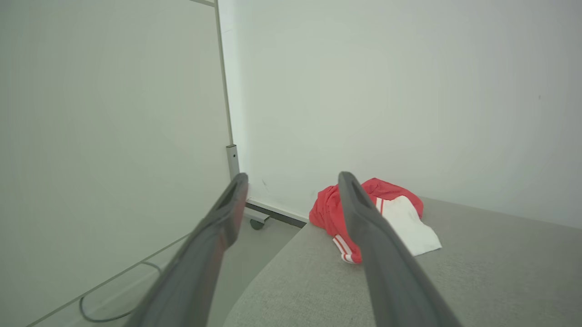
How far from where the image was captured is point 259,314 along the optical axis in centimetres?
29.5

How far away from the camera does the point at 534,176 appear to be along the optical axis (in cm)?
52.2

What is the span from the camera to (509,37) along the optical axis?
482 millimetres

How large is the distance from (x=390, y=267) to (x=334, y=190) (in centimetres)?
39.9

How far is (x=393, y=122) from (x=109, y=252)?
3.054ft

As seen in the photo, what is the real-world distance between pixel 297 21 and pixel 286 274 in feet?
2.585

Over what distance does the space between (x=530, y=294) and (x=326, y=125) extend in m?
0.645

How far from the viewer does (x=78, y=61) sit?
49.4 cm

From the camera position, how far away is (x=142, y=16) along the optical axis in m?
0.587

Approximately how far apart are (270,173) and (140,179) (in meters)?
0.495

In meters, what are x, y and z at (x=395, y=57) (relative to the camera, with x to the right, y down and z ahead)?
(0.297, -0.330, 0.620)

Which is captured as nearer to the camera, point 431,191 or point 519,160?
point 519,160

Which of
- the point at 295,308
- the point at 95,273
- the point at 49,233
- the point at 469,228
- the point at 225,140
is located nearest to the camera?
the point at 295,308

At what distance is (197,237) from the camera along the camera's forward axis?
0.235 feet

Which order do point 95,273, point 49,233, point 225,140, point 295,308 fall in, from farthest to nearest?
point 225,140
point 95,273
point 49,233
point 295,308

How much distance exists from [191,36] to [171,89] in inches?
7.63

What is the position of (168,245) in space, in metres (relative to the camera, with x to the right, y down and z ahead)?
(-0.441, 0.262, 0.779)

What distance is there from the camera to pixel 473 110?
0.557m

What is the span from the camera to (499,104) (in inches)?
20.70

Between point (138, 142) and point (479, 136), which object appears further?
point (138, 142)

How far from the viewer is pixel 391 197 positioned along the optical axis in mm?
452

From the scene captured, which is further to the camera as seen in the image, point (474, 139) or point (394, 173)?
point (394, 173)

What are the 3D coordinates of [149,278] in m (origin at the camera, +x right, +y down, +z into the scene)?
(-0.488, 0.363, 0.737)
